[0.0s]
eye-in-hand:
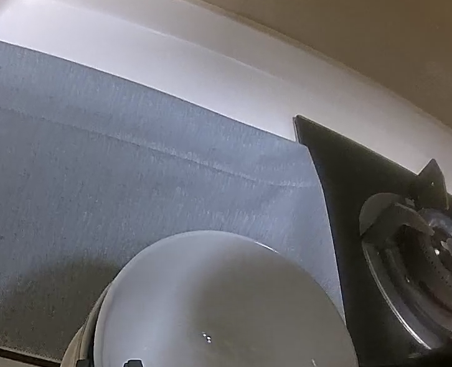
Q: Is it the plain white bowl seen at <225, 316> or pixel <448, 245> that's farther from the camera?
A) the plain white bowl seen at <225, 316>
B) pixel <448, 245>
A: B
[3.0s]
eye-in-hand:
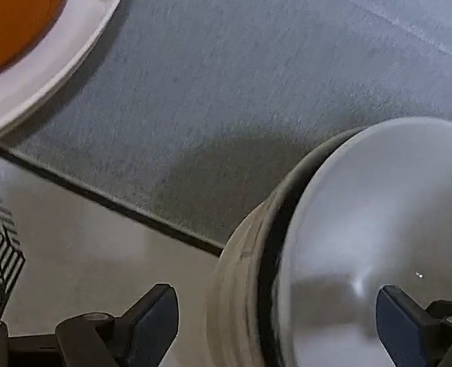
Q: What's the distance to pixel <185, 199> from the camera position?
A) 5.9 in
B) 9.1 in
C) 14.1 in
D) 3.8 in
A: B
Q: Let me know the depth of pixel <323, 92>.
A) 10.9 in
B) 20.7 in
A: A
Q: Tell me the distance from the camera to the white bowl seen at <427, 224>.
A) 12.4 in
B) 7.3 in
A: B
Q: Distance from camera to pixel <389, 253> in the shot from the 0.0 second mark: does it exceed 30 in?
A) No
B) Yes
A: A
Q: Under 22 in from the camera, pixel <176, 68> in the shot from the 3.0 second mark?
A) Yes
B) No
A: A
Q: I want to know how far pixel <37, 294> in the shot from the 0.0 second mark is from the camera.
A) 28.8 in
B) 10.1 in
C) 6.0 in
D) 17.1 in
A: B
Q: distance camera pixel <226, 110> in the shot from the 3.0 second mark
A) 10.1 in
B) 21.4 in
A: A
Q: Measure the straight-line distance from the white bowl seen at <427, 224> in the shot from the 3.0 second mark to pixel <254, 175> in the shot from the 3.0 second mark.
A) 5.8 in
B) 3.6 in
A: B
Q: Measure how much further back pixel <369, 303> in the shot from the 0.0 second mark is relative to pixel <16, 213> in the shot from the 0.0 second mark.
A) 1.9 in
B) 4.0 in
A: B
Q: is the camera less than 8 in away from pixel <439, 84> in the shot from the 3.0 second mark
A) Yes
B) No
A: B
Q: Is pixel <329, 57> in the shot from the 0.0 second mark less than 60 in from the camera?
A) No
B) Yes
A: B
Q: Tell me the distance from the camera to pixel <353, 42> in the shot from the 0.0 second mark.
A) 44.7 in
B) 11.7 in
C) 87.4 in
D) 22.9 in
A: D
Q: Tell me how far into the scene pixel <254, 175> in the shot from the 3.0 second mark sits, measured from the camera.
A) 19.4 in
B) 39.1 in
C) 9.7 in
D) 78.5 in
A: C
